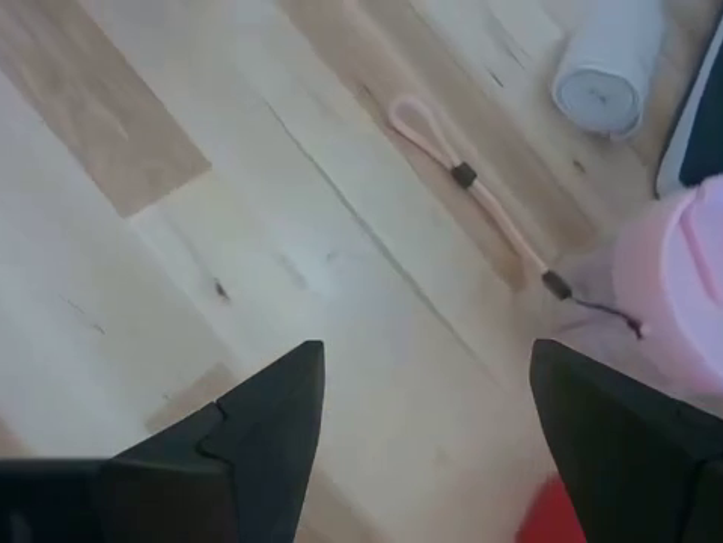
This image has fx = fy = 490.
How far past the fingertips, in the pointing direction, is the roll at pixel (x=607, y=67)? No need to be exact. Answer in a sentence.
For the fingertips to be even with the roll at pixel (x=607, y=67), the arm must advance 0.22 m.
hand lined up w/ the pink container at pixel (x=698, y=270) to within 0.05 m? Answer yes or no.
No
Along the approach axis only, how far from the fingertips to the pink container at pixel (x=698, y=270)? No need to be exact. Answer in a sentence.
The forward offset of the pink container at pixel (x=698, y=270) from the gripper's fingertips along the approach axis is 0.10 m.
From the wrist cam's point of view, where is the roll at pixel (x=607, y=67) relative to the gripper's aim, horizontally and vertically? No need to be exact. Answer in a sentence.
Before approaching the roll at pixel (x=607, y=67), the arm must first move 0.12 m to the right and 0.07 m up.
